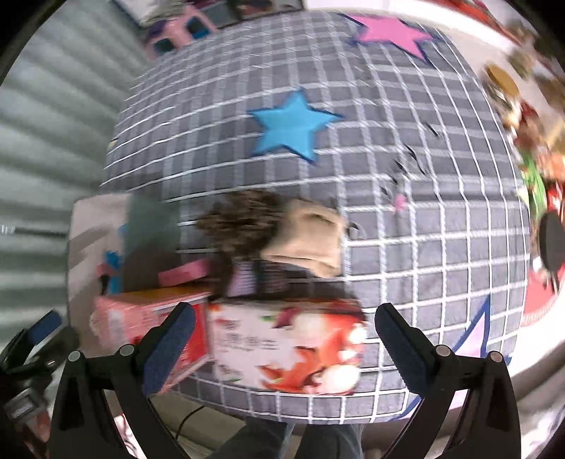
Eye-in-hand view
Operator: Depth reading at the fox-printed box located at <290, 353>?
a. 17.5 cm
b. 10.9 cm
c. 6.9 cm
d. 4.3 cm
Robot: a
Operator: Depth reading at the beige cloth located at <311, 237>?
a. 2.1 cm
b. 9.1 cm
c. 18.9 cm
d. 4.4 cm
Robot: c
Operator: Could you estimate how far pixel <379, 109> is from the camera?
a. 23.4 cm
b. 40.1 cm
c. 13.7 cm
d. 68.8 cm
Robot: a
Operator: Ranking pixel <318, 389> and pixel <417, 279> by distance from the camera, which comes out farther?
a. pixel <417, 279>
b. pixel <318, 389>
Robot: a
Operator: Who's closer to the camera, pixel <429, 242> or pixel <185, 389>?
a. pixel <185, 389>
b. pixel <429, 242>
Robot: b
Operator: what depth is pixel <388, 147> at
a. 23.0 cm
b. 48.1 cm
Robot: a
